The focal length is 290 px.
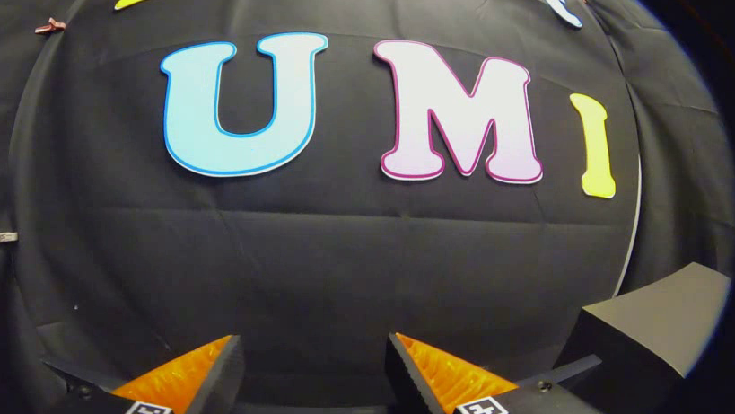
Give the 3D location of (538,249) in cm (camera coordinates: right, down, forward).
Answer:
(38.8, 9.7, 57.0)

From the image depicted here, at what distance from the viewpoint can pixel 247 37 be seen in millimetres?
445

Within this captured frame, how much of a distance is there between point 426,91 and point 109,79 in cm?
67.8

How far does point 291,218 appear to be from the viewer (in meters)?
0.487

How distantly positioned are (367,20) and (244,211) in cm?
49.8

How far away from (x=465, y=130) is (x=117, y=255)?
2.478 feet

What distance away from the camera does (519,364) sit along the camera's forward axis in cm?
60.3

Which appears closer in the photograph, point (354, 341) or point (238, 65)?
point (238, 65)

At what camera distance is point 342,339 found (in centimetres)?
52.1

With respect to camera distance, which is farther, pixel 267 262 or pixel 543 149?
pixel 543 149

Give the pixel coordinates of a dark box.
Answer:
[651, 340]

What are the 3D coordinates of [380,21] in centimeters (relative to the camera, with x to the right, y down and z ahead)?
(4.7, -43.4, 48.5)

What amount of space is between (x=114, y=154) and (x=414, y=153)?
1.924 ft

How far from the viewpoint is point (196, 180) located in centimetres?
45.4

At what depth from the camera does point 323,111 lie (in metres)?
0.482

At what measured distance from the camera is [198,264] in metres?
0.466

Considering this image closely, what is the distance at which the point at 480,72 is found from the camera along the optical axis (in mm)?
523

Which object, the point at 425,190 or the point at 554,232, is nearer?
the point at 425,190
